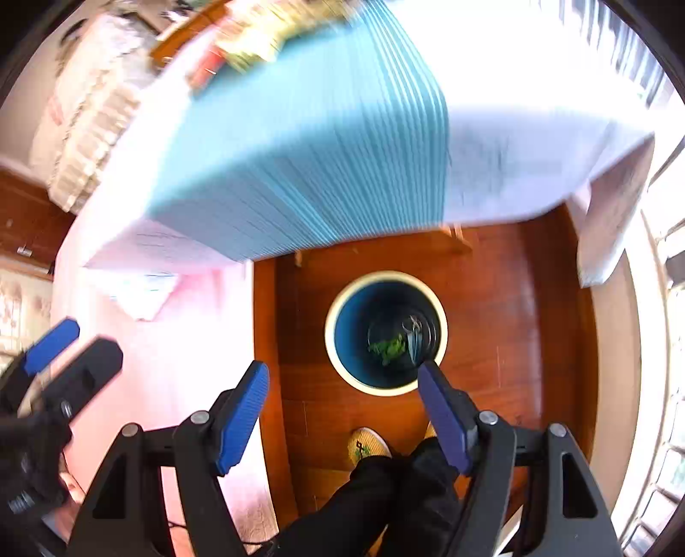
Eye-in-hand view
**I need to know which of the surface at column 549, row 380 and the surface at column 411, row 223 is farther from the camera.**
The surface at column 549, row 380

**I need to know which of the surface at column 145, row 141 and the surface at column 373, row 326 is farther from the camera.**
The surface at column 373, row 326

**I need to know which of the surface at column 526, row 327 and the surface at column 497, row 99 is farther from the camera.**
The surface at column 526, row 327

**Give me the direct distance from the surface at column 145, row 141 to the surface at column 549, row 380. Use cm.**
~100 centimeters

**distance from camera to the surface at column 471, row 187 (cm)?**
~16 centimeters

